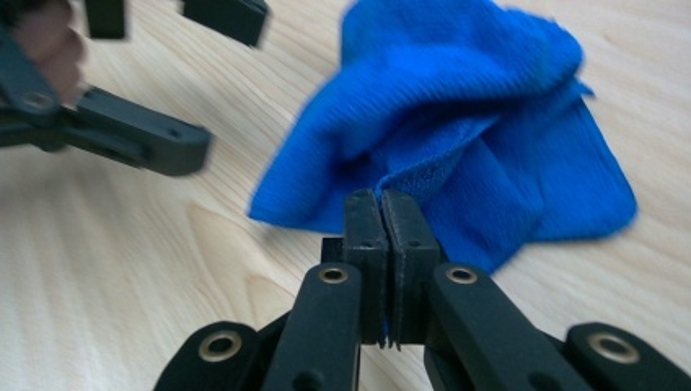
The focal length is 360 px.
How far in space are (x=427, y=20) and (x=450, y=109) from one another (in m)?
0.04

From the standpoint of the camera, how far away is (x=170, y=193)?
0.19 meters

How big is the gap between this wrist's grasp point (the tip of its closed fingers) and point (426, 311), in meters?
0.04

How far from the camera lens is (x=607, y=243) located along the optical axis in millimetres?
134

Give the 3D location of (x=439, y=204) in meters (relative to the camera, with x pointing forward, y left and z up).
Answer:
(0.142, -0.038, -0.004)

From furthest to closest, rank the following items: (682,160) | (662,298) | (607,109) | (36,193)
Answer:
(36,193) > (607,109) > (682,160) > (662,298)

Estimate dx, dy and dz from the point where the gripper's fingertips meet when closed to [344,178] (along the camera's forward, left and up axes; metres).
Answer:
(0.051, 0.009, 0.014)

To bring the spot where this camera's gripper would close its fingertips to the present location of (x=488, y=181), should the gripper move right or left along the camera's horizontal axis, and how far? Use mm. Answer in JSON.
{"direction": "right", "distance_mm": 48}

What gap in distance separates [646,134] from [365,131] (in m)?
0.13

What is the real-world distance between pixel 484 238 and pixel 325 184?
0.225 feet

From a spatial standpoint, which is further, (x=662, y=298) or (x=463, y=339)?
(x=662, y=298)

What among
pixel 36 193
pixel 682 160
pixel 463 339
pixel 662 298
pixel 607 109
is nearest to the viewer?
pixel 463 339

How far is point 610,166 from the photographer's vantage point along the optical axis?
14.8 centimetres

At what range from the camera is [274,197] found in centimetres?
15.2

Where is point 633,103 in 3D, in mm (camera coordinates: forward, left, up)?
(169, -139, 44)

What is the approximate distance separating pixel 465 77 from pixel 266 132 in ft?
0.37

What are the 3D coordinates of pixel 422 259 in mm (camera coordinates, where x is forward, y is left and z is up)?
(73, -16, -13)

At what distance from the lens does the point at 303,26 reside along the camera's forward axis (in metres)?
0.26

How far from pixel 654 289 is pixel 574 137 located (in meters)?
0.07

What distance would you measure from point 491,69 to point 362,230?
9.6cm

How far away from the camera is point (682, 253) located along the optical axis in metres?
0.13

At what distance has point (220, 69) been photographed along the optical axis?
24.9 centimetres

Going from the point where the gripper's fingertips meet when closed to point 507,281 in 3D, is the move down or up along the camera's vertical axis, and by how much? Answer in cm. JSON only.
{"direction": "down", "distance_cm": 2.6}

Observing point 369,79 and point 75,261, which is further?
point 75,261

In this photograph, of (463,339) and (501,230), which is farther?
(501,230)

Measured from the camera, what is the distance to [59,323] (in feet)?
0.51

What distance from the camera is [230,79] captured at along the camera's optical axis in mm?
240
